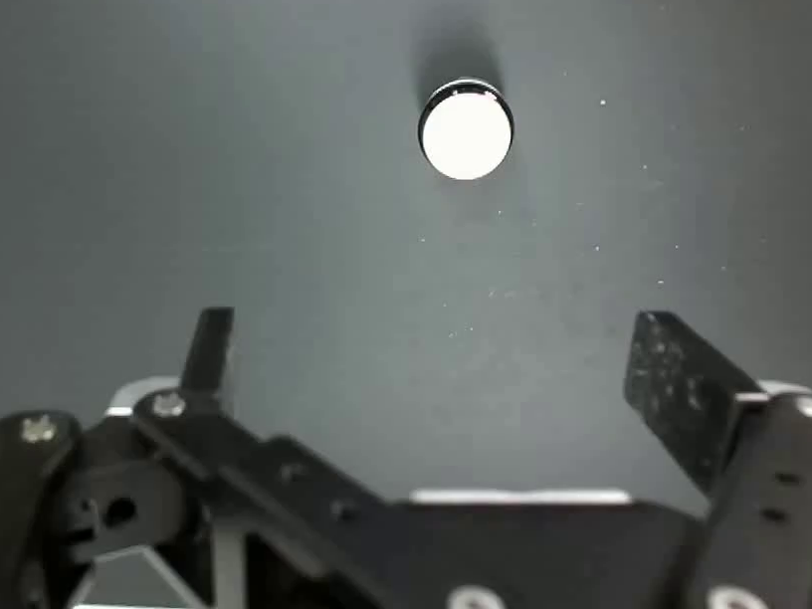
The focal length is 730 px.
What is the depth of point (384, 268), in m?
0.629
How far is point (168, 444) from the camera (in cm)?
10.6
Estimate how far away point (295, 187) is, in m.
0.621
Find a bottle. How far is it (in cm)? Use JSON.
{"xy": [465, 136], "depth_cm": 46.8}
